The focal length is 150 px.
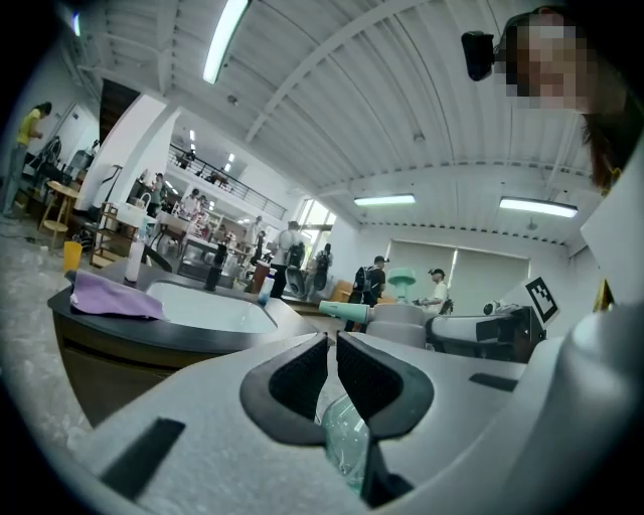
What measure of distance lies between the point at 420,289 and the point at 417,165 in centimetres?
269.5

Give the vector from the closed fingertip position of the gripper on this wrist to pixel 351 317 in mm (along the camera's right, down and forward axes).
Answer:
(22, 17, 56)

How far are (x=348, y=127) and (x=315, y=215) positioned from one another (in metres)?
3.863

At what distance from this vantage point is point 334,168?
2.623 m

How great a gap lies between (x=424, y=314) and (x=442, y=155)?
237.3 centimetres

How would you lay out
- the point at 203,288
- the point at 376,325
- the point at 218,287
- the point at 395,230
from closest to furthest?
the point at 376,325 → the point at 203,288 → the point at 218,287 → the point at 395,230

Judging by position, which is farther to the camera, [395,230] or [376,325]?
[395,230]

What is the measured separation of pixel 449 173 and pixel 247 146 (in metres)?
3.276

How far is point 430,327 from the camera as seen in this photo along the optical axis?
14.0 cm

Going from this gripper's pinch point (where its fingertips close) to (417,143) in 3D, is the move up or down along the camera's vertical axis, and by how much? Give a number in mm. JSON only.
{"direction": "up", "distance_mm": 1494}

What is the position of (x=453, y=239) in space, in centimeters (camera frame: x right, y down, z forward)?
(293.8, -38.6, 288.3)

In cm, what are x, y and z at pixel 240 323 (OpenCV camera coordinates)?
(-27.5, 21.8, 43.5)

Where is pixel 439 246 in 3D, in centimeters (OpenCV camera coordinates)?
(274.4, -23.5, 316.9)

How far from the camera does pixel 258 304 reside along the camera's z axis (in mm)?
673

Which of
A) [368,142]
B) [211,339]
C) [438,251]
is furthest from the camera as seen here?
[438,251]

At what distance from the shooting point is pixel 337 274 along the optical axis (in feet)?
15.631

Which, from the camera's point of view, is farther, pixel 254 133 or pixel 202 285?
pixel 254 133

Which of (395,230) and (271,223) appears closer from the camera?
(395,230)

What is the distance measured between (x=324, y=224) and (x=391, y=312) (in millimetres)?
5013

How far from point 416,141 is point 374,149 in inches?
24.46

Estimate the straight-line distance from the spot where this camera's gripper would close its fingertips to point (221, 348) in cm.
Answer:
33.6

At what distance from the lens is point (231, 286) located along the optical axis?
8.677ft

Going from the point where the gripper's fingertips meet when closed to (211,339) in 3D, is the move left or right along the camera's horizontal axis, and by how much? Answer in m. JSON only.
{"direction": "left", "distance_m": 0.281}

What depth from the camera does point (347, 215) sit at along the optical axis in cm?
425.8

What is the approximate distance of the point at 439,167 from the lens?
5.428 feet

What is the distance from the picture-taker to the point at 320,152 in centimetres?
231.5

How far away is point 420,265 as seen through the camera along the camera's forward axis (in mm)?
3383
